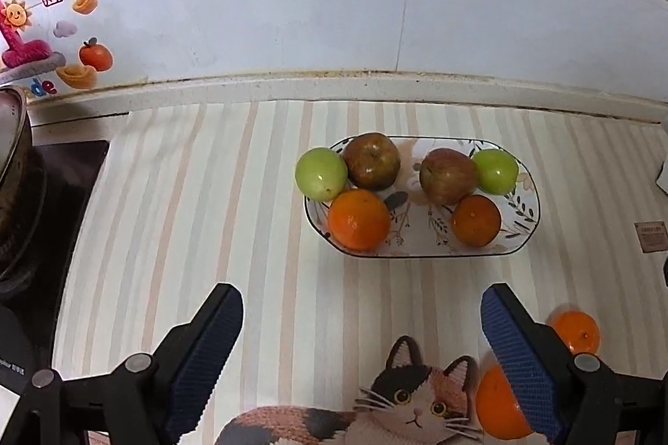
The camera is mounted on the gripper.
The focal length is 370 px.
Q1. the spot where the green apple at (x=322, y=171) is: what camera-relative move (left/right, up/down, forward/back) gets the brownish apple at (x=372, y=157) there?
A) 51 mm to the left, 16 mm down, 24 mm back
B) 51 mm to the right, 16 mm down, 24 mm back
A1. A)

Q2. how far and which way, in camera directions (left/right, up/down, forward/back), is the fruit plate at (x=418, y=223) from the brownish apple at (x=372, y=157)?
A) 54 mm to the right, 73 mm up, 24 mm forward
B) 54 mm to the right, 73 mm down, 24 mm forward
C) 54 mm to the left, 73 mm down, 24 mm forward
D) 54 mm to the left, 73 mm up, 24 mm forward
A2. B)

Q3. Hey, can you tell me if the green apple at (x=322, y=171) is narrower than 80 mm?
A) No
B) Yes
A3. B)

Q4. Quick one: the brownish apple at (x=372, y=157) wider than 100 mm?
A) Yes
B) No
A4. B)

